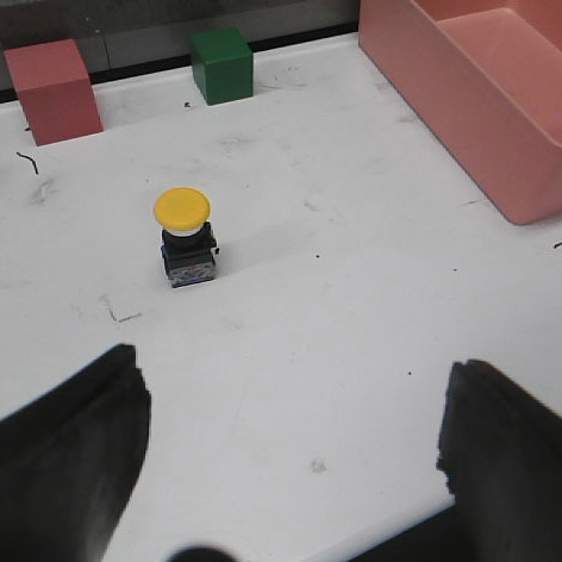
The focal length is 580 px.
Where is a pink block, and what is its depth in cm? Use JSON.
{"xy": [49, 74], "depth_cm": 49.1}
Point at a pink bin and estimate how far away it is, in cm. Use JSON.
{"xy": [557, 98], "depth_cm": 62.5}
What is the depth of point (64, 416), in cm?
8.2
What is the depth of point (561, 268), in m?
0.488
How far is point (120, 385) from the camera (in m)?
0.097
